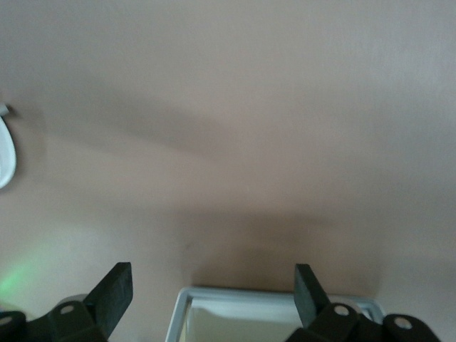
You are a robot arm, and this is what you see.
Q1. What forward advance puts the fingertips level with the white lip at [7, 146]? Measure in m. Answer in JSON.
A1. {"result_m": 0.165}

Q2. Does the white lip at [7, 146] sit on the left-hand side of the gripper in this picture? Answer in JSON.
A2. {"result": true}

